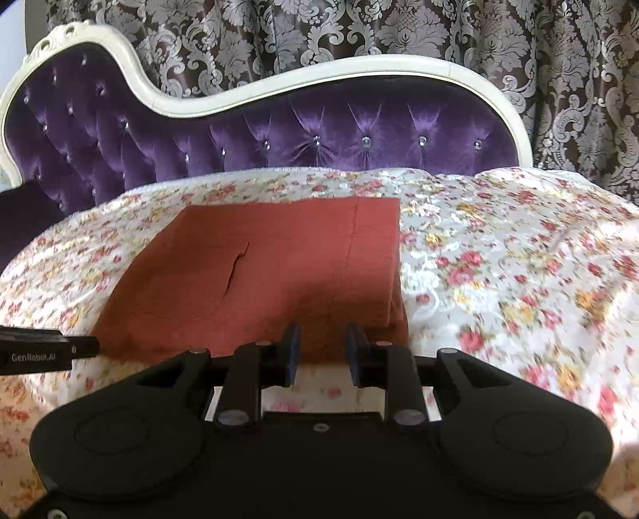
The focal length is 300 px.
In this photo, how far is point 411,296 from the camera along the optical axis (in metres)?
0.248

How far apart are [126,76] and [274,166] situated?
455 millimetres

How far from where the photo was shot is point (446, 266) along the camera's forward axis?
271 mm

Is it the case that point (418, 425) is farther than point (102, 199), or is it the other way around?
point (102, 199)

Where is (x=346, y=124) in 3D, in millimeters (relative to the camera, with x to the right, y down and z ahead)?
(39, -232, 461)

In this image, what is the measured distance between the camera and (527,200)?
36.1cm

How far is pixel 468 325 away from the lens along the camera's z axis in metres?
0.213

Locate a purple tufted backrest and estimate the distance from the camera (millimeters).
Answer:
(319, 135), 480 millimeters

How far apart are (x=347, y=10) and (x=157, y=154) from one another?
1.606 ft

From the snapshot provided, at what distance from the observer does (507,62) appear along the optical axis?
364 mm

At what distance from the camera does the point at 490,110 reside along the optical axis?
1.342 feet

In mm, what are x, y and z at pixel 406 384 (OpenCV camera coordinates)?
(21, 31, 70)

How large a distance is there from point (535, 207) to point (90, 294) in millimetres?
612

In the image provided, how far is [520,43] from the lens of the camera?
33.1 cm

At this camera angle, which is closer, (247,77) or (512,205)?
(512,205)

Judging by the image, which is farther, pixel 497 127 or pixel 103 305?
pixel 497 127

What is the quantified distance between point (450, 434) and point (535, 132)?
0.632m

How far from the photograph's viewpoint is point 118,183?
579 mm

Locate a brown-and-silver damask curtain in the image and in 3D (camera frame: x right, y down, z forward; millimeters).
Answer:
[399,27], at (135, -414, 391)
